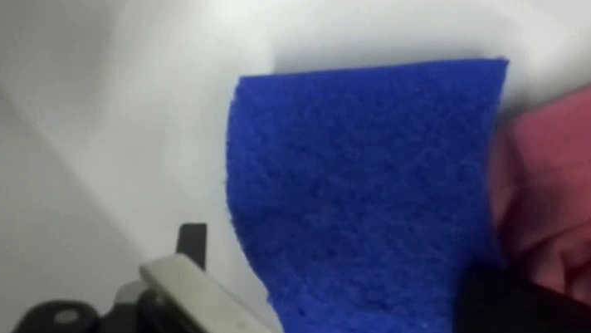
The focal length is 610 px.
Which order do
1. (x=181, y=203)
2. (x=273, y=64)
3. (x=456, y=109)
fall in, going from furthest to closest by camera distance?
(x=181, y=203), (x=273, y=64), (x=456, y=109)

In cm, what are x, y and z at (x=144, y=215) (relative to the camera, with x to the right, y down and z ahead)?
(-5.4, 1.7, 21.2)

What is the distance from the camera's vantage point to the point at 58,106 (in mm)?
201

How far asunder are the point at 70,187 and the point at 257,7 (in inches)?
3.84

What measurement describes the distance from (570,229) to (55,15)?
0.519 feet

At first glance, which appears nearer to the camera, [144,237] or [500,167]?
[500,167]

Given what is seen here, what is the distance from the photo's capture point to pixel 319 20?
0.167 meters

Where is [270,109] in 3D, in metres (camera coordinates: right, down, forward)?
(-0.007, -0.016, 0.165)

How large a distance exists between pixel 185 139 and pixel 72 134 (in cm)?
4.3

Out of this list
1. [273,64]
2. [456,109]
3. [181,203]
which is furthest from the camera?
[181,203]

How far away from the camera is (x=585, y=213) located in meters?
0.154

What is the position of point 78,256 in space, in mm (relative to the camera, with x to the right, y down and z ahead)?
(-75, 31, 203)

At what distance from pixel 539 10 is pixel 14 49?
15.8cm

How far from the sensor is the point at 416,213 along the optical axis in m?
0.161

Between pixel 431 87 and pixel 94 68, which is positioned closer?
pixel 431 87

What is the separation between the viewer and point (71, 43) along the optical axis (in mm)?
189

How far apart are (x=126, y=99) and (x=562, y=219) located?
12.9 centimetres

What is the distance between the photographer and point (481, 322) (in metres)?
0.147

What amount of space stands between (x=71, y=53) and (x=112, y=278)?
0.079m

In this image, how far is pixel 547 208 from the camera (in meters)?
0.158

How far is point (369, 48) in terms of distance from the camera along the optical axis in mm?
167

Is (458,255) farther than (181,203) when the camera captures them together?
No

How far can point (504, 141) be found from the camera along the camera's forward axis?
0.162 m
